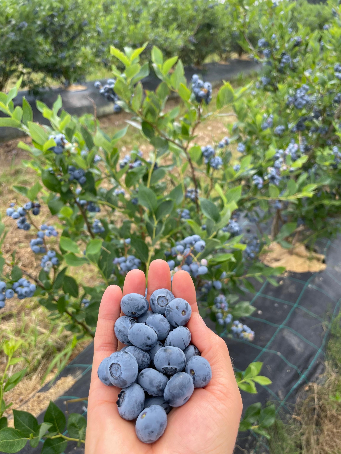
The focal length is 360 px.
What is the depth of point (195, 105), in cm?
28.5
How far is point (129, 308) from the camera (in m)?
0.210
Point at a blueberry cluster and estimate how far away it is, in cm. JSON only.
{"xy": [153, 361], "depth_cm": 20.6}
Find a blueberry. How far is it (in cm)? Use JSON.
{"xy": [130, 402], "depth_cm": 18.1}
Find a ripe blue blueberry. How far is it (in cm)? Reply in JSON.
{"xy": [151, 424], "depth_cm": 17.2}
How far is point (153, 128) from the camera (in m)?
0.276
